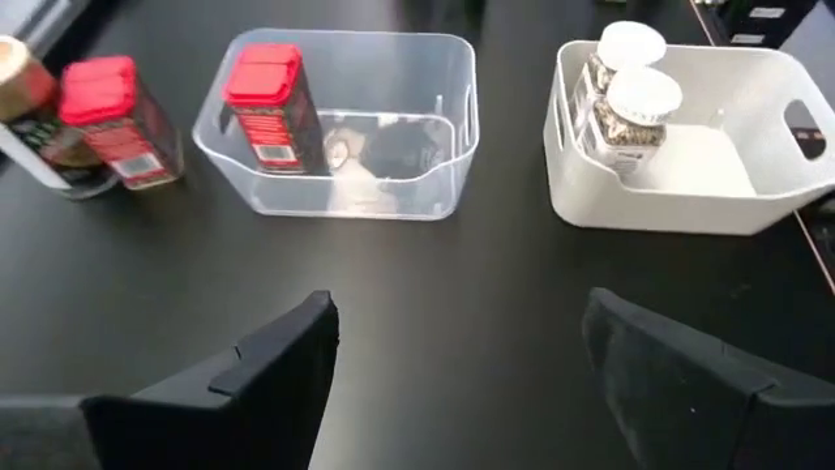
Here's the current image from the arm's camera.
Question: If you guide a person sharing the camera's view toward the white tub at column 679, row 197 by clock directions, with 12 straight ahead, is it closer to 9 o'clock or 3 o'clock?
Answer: 3 o'clock

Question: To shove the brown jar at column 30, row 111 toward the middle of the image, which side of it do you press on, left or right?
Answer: left

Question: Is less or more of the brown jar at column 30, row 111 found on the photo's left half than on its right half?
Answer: more

